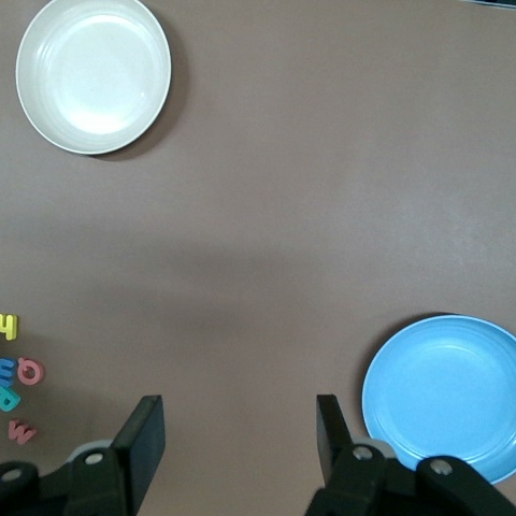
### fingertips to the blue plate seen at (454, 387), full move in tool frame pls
right: 22.8 cm / down: 12.2 cm / forward: 29.5 cm

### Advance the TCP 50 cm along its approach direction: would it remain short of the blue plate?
nope

